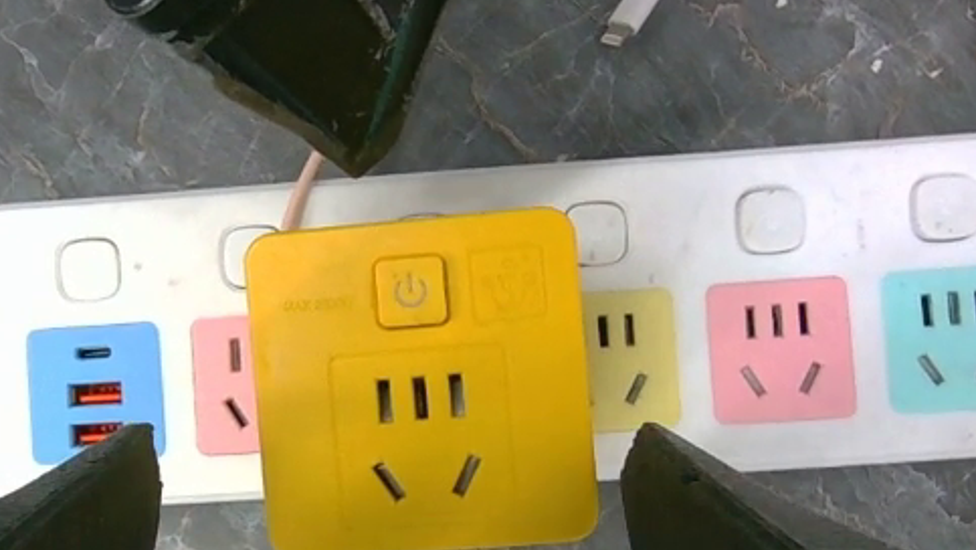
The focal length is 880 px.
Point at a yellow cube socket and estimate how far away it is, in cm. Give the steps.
Location: (413, 314)
Edges: (256, 399), (586, 372)
Size in the image = sqrt((586 - 256)^2 + (399 - 372)^2) = 331 px
True size ≈ 5.8 cm
Depth = focal length * true size / size in the image = 880 * 5.8 / 331 = 15.4 cm
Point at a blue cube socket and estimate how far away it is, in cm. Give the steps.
Location: (98, 391)
Edges: (28, 398), (161, 389)
Size in the image = sqrt((161 - 28)^2 + (398 - 389)^2) = 133 px
True size ≈ 3.4 cm
Depth = focal length * true size / size in the image = 880 * 3.4 / 133 = 22.5 cm
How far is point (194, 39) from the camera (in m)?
0.110
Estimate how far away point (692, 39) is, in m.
0.242
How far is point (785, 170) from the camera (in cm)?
20.9
